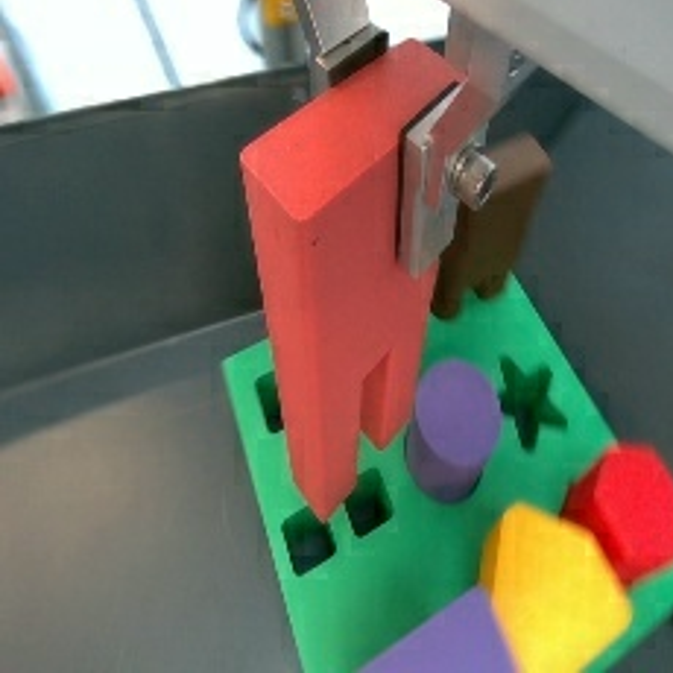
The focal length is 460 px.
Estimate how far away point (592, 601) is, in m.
0.219
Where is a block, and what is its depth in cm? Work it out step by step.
Pixel: (639, 513)
Edge pixels: (601, 540), (672, 478)
Span in the image = sqrt((672 - 601)**2 + (540 - 478)**2) = 94 px
Physical span ~ 4.8 cm
Distance from the camera = focal length * physical span / span in the image = 460 * 4.8 / 94 = 23.5 cm
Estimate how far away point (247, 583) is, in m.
0.305
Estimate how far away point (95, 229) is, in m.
0.321
